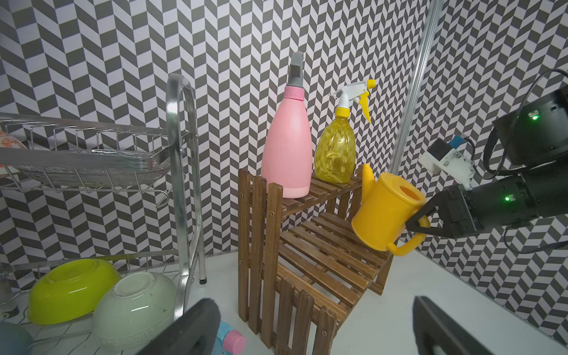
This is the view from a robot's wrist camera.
Suppose two grippers wait at opposite side edges of the image. Which one, right or left, has the longer reach to the yellow watering can located at <393, 200>?
A. right B. left
Answer:
B. left
If the gripper moved sideways into the yellow watering can located at <393, 200>, which side of the gripper, left or right, would trail behind the contact, as the camera sees it?
A. left B. right
Answer:
A. left
